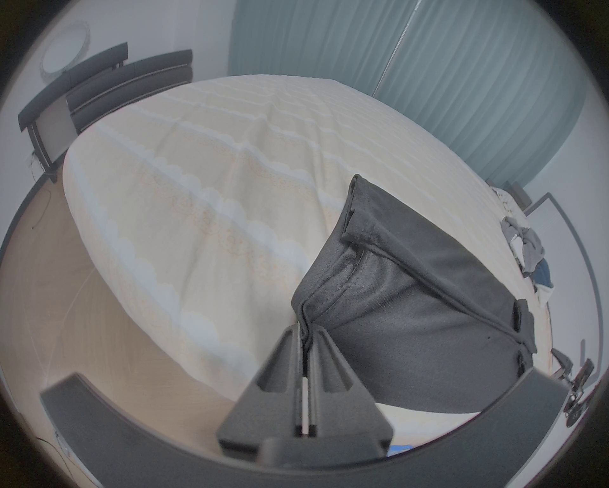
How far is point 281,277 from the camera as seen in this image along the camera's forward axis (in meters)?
0.103

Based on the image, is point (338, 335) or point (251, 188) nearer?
point (338, 335)

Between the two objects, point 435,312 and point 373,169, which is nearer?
point 435,312

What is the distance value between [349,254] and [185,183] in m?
0.148

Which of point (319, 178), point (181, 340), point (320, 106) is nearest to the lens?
point (181, 340)

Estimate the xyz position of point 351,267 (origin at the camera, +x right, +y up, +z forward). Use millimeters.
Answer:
(34, -17, 116)

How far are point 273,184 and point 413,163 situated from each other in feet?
1.046

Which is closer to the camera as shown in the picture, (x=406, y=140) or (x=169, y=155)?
(x=169, y=155)

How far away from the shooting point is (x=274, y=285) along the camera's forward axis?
0.100 meters

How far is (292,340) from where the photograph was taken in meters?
0.072

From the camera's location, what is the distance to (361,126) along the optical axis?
310 mm

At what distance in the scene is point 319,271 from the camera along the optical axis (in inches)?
4.32

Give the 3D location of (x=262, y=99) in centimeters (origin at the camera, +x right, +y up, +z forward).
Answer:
(-8.6, 29.9, 26.6)

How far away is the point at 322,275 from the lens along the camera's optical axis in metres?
0.108

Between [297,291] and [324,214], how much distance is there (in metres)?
0.072

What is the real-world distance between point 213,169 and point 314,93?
503 millimetres

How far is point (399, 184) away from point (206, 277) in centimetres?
26.2

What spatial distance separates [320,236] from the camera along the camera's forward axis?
12.8 centimetres

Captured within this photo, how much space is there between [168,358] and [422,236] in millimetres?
240

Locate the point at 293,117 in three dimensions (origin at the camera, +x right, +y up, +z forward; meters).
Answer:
(-0.018, 0.218, 0.241)

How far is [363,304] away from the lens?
103mm

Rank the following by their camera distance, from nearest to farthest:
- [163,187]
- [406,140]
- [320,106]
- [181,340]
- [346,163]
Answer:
1. [181,340]
2. [163,187]
3. [346,163]
4. [320,106]
5. [406,140]

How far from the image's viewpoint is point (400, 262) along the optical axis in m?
0.119
